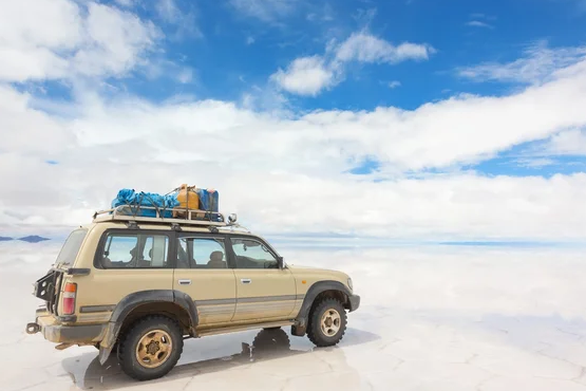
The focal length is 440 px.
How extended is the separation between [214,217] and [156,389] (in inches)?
99.6

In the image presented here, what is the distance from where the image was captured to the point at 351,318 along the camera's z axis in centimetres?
971

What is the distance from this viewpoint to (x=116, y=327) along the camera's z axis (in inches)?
213

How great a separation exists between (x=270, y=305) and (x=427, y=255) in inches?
1164

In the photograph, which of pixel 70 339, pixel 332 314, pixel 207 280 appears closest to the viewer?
pixel 70 339

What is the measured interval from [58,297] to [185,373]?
1909mm

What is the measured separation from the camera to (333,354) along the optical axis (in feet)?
22.6

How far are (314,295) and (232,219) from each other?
6.24 ft

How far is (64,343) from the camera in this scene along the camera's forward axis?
538 cm

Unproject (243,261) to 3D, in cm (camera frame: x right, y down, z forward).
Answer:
(-77, 103, 678)

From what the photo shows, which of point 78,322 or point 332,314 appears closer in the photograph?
point 78,322

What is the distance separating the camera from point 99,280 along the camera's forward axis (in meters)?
5.40

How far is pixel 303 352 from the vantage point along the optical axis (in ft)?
23.2

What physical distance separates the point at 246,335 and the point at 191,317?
2.50 m

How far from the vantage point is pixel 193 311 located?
601 cm

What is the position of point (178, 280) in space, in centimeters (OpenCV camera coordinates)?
(-155, 116, 599)

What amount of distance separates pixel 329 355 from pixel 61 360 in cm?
402

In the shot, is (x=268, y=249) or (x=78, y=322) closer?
(x=78, y=322)

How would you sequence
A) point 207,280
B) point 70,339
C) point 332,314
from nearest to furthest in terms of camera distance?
point 70,339 → point 207,280 → point 332,314

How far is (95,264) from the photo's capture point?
5440 millimetres

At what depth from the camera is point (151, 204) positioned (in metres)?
6.22

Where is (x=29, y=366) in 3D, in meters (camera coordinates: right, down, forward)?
(-3.77, 2.44, 6.33)

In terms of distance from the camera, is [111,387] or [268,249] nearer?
[111,387]
